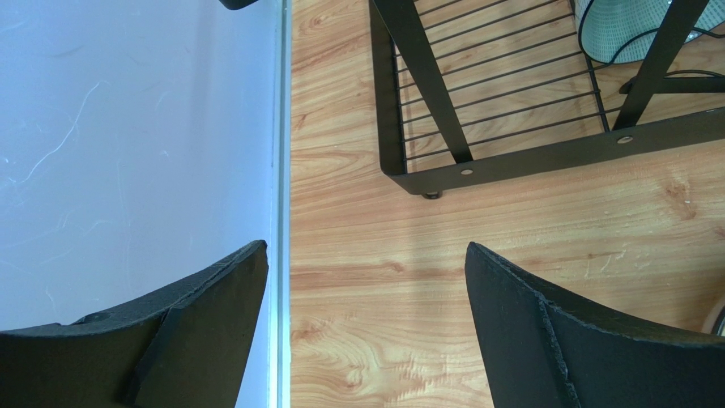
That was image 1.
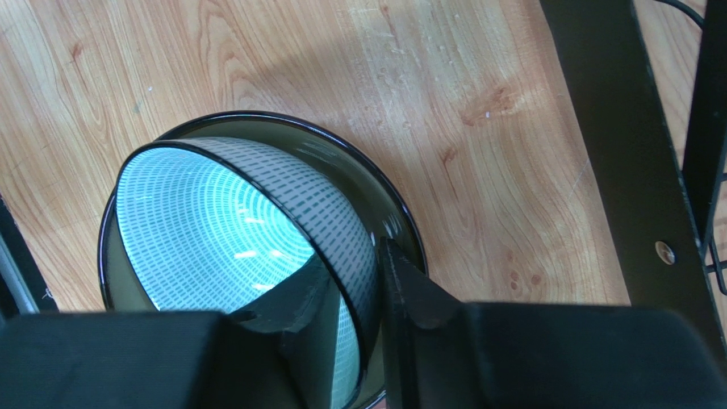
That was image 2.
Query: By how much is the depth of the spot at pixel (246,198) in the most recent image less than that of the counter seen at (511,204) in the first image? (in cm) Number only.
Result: 13.5
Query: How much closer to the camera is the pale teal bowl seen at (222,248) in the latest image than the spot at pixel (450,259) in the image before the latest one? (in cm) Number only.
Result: 14.3
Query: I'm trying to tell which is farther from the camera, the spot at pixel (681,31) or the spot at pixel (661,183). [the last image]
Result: spot at pixel (681,31)
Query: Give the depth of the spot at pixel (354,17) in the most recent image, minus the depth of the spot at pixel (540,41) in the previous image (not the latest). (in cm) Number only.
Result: -13.9
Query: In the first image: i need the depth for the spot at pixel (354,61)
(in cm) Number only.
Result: 39.7
